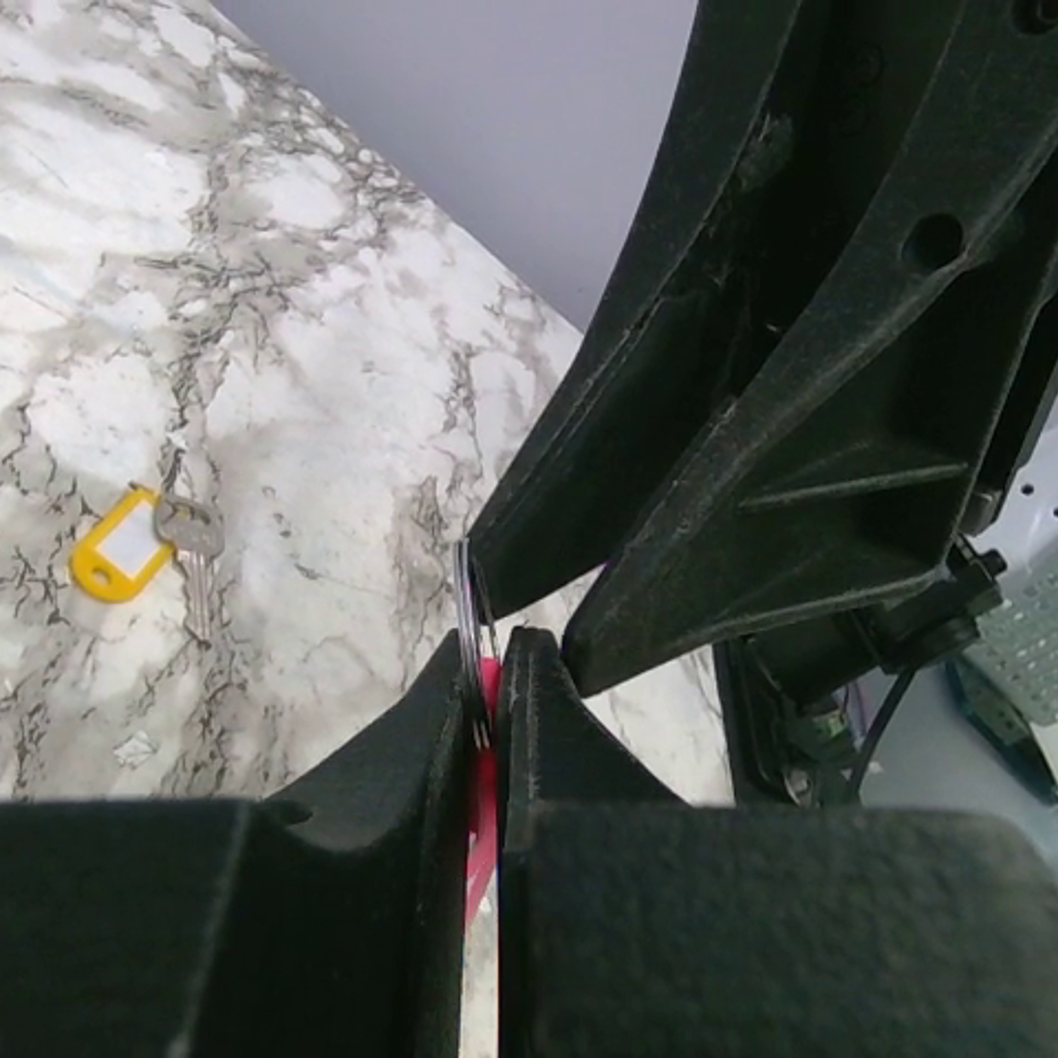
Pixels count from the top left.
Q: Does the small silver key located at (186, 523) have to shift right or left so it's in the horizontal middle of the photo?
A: Right.
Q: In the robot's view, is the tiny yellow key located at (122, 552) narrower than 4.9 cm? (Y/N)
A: Y.
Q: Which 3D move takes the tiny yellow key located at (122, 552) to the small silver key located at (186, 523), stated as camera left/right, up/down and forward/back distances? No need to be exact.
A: Right 1 cm / up 1 cm / forward 2 cm.
